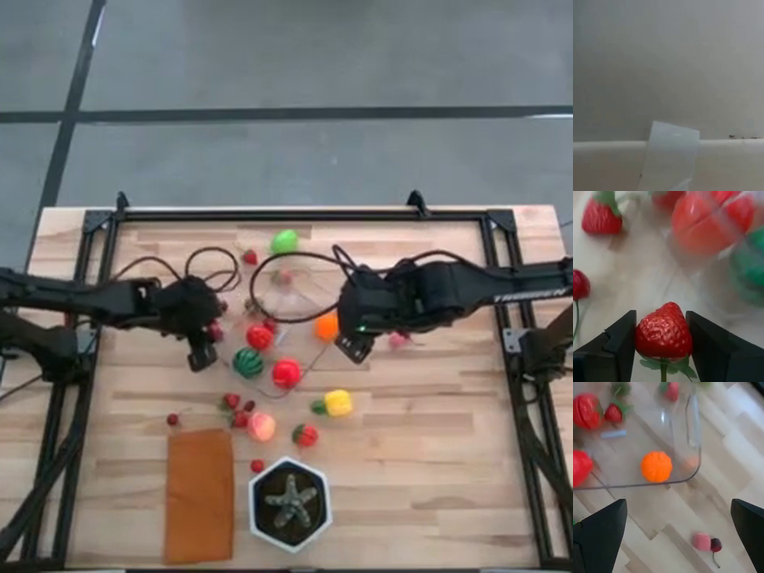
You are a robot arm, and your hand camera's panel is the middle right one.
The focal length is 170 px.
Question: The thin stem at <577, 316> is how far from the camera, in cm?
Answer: It's 13.0 centimetres away.

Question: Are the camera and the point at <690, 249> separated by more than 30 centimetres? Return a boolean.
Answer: false

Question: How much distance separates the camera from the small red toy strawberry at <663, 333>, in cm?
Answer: Around 8.3 centimetres.

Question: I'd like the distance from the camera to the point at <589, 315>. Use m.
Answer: About 0.132 metres.

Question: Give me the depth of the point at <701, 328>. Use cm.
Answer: Depth: 8.3 centimetres.

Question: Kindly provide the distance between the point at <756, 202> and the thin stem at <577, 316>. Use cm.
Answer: Looks like 20.2 centimetres.

